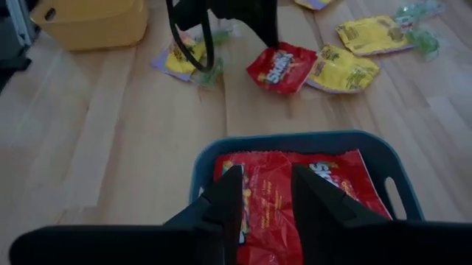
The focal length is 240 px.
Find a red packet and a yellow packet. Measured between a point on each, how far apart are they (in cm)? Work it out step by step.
Red packet: at (279, 70), depth ≈ 28.5 cm
Yellow packet: at (343, 73), depth ≈ 29.1 cm
Gap in the image plane ≈ 7.9 cm
Depth gap = 29.1 − 28.5 = 0.6 cm
Distance = √(gap in the image plane² + depth gap²) = √(7.9² + 0.6²) = 7.9 cm
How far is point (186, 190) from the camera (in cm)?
24.3
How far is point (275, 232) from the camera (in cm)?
16.3
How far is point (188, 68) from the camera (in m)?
0.333
